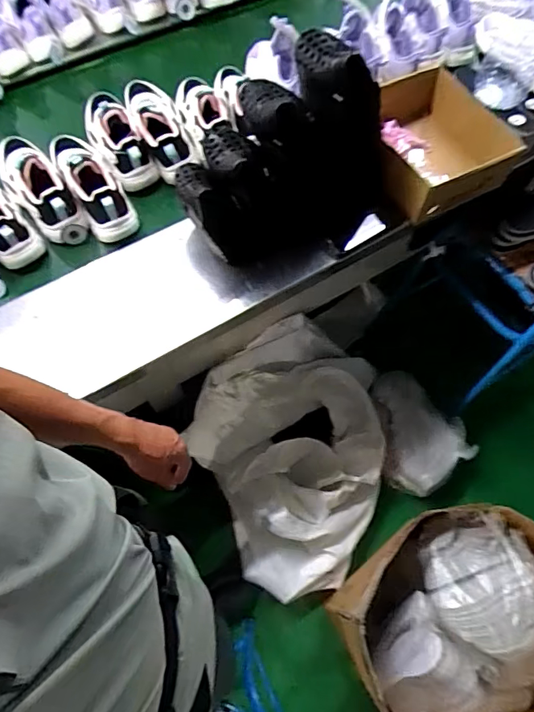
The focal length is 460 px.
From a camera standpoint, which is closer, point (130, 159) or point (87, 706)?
point (87, 706)

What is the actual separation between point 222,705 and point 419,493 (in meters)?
0.733

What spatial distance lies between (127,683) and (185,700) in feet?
0.428

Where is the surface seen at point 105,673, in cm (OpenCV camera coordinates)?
(-9.6, 18.9, 27.1)

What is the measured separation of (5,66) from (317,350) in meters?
1.023

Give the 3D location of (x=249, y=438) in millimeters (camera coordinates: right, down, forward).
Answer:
(-45, 215, 1192)

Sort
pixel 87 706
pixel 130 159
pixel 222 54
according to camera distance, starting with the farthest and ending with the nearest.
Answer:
pixel 222 54
pixel 130 159
pixel 87 706

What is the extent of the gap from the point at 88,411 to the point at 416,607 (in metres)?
0.804

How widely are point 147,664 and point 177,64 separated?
134.7 cm

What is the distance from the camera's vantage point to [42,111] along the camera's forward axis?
3.546ft

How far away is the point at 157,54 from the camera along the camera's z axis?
1169 millimetres

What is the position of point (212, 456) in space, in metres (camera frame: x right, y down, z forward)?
(-0.143, 0.265, 1.203)

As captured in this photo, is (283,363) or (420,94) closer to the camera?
(420,94)

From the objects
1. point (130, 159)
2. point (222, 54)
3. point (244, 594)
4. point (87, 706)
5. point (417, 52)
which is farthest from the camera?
point (244, 594)

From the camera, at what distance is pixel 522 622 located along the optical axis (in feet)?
2.753

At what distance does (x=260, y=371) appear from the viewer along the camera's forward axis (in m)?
1.216

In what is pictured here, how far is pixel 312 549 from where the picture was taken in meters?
1.194

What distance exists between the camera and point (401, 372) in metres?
1.423

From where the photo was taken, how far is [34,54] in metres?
1.035

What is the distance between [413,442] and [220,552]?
62.5cm

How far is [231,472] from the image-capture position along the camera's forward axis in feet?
3.902

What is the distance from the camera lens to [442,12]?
1069 millimetres
